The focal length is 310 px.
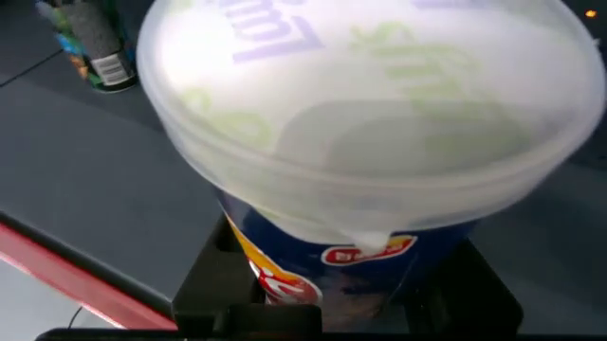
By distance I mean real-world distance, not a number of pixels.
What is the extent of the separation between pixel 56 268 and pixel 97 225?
4.3cm

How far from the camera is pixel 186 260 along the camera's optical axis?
0.25 meters

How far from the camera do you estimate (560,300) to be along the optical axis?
0.790 feet

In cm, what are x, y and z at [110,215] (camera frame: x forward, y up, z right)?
(27.6, -3.9, -16.9)

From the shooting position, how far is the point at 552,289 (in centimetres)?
24.6

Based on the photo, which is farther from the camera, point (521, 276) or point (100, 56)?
point (100, 56)

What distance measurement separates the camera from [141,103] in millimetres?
369

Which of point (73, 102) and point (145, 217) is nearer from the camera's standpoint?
point (145, 217)

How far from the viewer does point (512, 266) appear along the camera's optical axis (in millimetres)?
255

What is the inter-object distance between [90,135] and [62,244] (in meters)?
0.13

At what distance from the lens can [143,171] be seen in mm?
309

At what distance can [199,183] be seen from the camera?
0.990ft

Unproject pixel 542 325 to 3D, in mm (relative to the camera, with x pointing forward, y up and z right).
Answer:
(229, -112, 173)

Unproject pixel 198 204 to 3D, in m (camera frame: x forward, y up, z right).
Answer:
(0.288, -0.030, -0.095)

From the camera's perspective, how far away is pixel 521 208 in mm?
291

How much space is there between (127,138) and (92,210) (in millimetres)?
90

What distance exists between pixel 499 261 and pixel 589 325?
0.07 metres

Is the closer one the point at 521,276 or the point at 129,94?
the point at 521,276

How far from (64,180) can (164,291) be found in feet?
0.52

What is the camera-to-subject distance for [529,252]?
0.868ft

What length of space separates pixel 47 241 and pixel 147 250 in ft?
0.28
